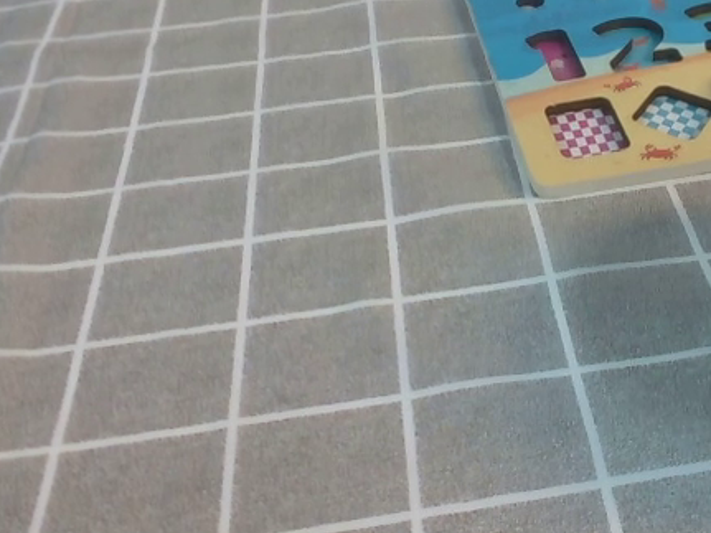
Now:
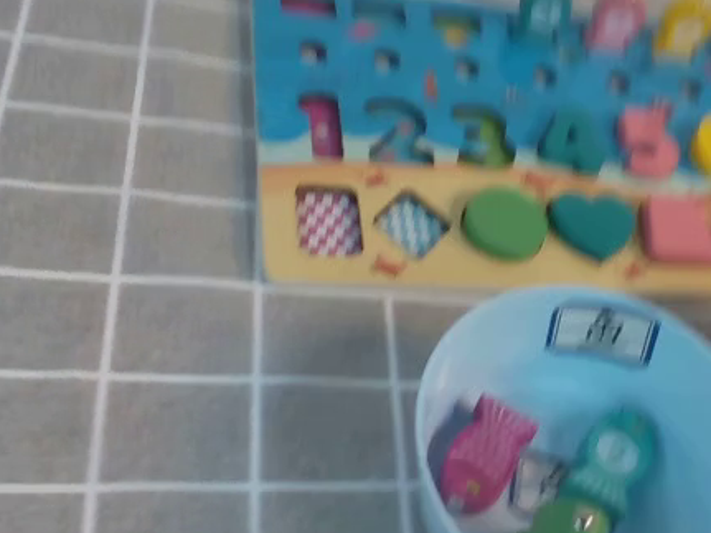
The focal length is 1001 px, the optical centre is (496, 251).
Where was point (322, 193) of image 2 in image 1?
[573, 112]
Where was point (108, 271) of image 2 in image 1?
[382, 216]
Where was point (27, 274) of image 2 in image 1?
[306, 234]
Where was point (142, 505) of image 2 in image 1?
[463, 405]
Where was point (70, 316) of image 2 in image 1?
[353, 258]
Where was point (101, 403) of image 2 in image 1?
[400, 323]
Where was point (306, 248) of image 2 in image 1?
[569, 157]
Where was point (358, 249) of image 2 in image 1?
[625, 146]
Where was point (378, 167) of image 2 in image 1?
[624, 74]
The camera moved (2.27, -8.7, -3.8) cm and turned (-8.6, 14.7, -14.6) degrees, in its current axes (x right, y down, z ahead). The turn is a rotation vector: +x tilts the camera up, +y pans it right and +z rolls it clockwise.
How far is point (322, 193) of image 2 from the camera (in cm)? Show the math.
Same point in image 1: (573, 112)
Lens distortion: small
Corrected for the turn = (573, 112) rotated by (8.6, -14.7, 14.6) degrees = (369, -55)
Shift in y = -55 − 193 = -248 px
Pixels from centre = -55 − 251 = -306 px
Depth = (focal length × move down − pixels from centre × move ahead) / shift = (1001 × (-8.7) − (-306) × (-3.8)) / (-248) = (-8708.7 − 1162.8) / (-248) = -9871.5 / (-248) = 39.8 cm
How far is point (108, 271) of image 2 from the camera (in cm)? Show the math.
Same point in image 1: (382, 216)
Lens distortion: small
Corrected for the turn = (382, 216) rotated by (8.6, -14.7, 14.6) degrees = (139, -8)
Shift in y = -8 − 271 = -279 px
Pixels from centre = -8 − 251 = -259 px
Depth = (focal length × move down − pixels from centre × move ahead) / shift = (1001 × (-8.7) − (-259) × (-3.8)) / (-279) = (-8708.7 − 984.2) / (-279) = -9692.9 / (-279) = 34.7 cm
